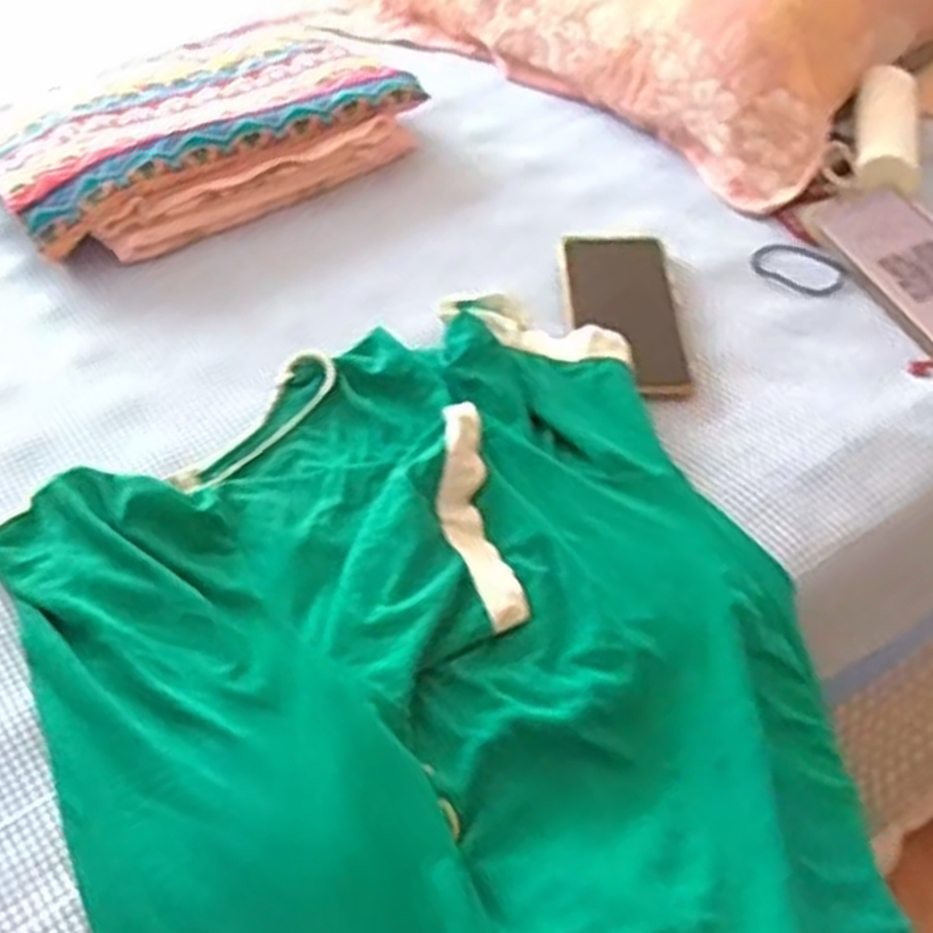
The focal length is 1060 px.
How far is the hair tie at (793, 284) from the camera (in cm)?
75.8
